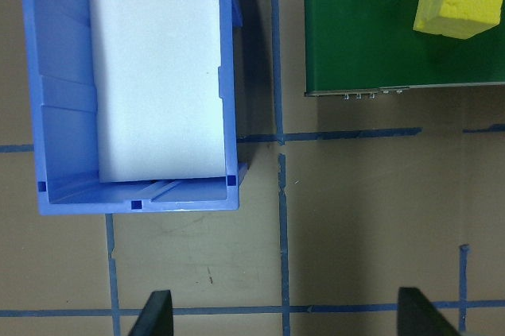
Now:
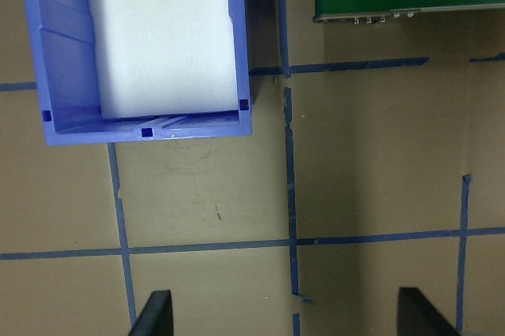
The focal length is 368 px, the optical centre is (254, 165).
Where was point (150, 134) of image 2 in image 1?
[140, 207]
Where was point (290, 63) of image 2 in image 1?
[284, 131]
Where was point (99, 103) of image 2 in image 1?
[98, 168]
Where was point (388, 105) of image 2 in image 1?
[381, 173]
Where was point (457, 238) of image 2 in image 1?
[457, 310]
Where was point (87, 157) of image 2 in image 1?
[84, 217]
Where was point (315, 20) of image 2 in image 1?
[306, 95]
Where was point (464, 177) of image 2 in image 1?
[461, 247]
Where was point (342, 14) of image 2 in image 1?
[332, 91]
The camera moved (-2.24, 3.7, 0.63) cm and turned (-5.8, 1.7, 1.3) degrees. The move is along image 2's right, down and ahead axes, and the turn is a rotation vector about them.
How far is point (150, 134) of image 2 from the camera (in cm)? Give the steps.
Match in image 1: (140, 207)
Lens distortion: small
Without the rotation = (140, 207) rotated by (5.8, -1.7, -1.3) degrees = (129, 172)
Disparity in y = 172 − 134 = 38 px
Pixels from centre = 172 − 165 = 7 px
Depth = (focal length × move down − pixels from centre × move ahead) / disparity = (368 × 3.7 − 7 × 0.63) / 38 = (1361.6 − 4.41) / 38 = 1357.19 / 38 = 35.7 cm
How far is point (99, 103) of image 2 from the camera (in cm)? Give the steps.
Match in image 1: (98, 168)
Lens distortion: small
Without the rotation = (98, 168) rotated by (5.8, -1.7, -1.3) degrees = (84, 134)
Disparity in y = 134 − 103 = 31 px
Pixels from centre = 134 − 165 = -31 px
Depth = (focal length × move down − pixels from centre × move ahead) / disparity = (368 × 3.7 − (-31) × 0.63) / 31 = (1361.6 − (-19.53)) / 31 = 1381.13 / 31 = 44.6 cm
